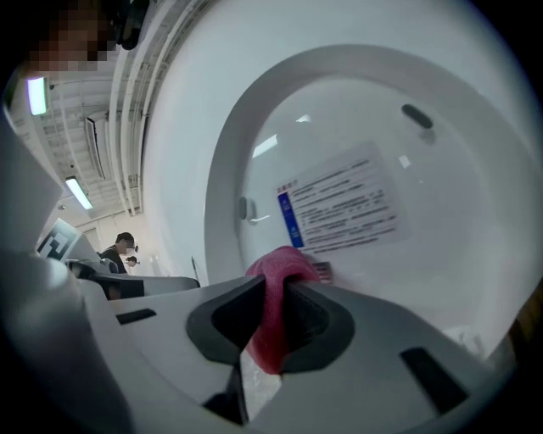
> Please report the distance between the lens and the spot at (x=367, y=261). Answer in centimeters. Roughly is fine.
~12 centimeters
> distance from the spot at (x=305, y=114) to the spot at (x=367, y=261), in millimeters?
~205 millimeters
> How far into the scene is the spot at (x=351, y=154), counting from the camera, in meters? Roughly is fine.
~0.12 meters
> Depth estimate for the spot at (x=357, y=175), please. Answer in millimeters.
~123 millimeters
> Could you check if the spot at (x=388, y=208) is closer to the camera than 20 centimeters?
yes
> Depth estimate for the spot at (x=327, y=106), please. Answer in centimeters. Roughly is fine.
~13 centimeters
